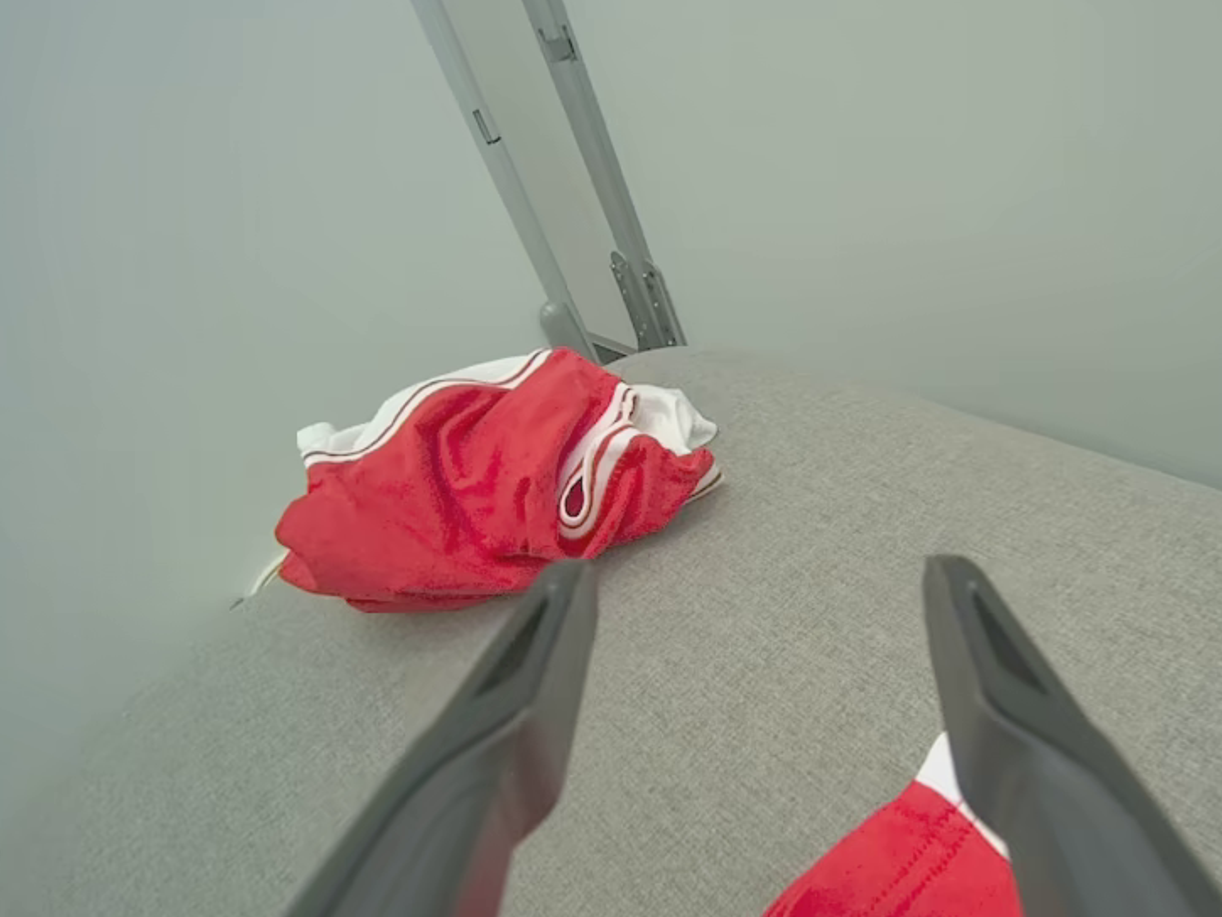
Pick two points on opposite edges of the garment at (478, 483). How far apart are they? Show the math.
Real span: about 17.4 cm
Edge pixels: (284, 545), (698, 414)
Span in pixels = sqrt((698 - 284)^2 + (545 - 414)^2) = 434 px
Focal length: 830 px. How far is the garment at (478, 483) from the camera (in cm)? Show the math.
Depth = focal length * real span / span in pixels = 830 * 17.4 / 434 = 33.3 cm
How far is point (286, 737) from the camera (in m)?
0.313
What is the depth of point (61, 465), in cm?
61.3
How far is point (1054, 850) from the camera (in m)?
0.071
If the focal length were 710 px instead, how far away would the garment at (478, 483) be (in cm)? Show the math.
Depth = focal length * real span / span in pixels = 710 * 17.4 / 434 = 28.5 cm
